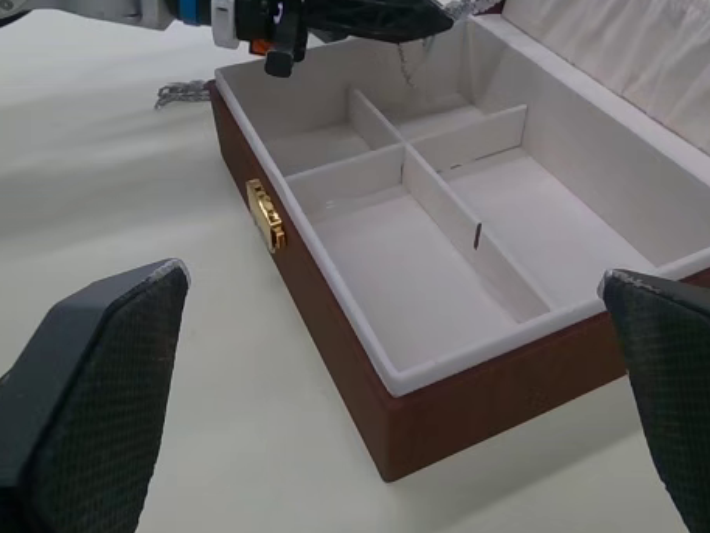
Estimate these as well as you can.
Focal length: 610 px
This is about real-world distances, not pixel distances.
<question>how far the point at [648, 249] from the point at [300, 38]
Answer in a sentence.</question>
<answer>It comes to 192 millimetres.</answer>
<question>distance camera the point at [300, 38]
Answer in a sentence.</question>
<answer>The camera is 281 millimetres from the point at [300, 38].</answer>
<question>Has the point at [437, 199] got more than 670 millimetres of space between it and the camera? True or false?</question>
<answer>False</answer>
